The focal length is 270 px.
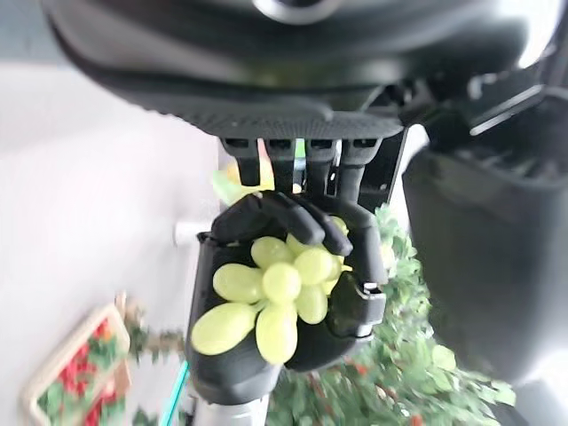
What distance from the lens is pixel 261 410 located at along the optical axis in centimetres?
18.5

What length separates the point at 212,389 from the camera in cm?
15.8

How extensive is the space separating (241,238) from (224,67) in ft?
0.383

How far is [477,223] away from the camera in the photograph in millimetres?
60

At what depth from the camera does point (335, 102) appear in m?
0.058

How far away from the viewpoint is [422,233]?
0.076 meters

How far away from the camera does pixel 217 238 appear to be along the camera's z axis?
15.8 cm

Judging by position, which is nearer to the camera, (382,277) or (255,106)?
(255,106)

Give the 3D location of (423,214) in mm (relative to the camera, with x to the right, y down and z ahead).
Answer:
(34, -2, 72)

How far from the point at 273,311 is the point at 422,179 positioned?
0.313ft

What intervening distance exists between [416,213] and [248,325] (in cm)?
9.7

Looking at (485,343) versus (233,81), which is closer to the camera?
(233,81)

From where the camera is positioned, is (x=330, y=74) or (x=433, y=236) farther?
(x=433, y=236)

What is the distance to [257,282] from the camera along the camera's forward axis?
0.137 metres

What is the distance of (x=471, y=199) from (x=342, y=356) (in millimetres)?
129

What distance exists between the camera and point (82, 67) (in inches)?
1.91

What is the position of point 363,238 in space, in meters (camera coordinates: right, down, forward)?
(0.040, 0.009, 0.159)

